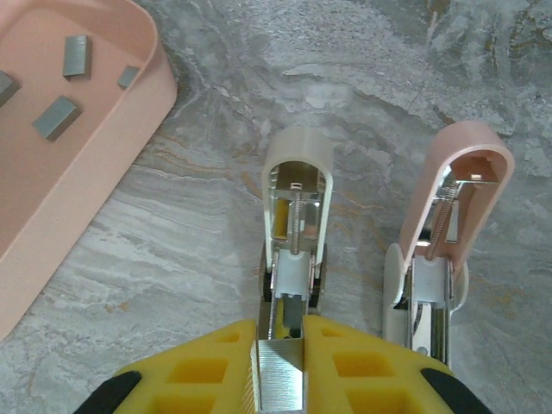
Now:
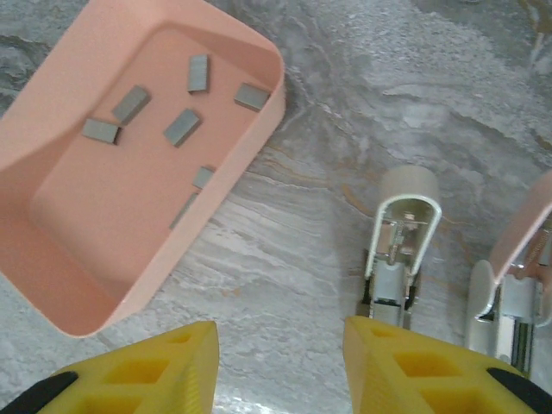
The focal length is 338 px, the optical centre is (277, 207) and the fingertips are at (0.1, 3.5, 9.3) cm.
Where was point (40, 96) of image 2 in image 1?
out of view
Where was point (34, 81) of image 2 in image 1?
out of view
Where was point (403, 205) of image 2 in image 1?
[290, 172]
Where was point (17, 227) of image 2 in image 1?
out of view
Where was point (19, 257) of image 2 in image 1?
out of view
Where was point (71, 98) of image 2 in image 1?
out of view
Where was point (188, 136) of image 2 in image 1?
[64, 127]
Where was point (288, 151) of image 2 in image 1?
[182, 140]
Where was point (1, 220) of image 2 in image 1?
out of view
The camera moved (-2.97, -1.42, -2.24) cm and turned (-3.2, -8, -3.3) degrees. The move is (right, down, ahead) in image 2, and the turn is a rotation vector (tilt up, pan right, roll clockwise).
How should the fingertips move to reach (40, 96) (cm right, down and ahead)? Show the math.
In image 1: out of view, so can't triangulate
Estimated depth ≈ 20.2 cm
Right of the camera ≈ -14.4 cm
Down from the camera ≈ -6.7 cm
From the fingertips = (right, down, depth) - fingertips = (-14.4, -6.7, 20.2) - (0.1, 3.5, 9.3) = (-14.5, -10.2, 10.9) cm
Between the fingers? no
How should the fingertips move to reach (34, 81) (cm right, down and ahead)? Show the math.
In image 1: out of view, so can't triangulate
Estimated depth ≈ 19.6 cm
Right of the camera ≈ -14.3 cm
Down from the camera ≈ -7.4 cm
From the fingertips = (right, down, depth) - fingertips = (-14.3, -7.4, 19.6) - (0.1, 3.5, 9.3) = (-14.4, -10.9, 10.3) cm
Between the fingers? no
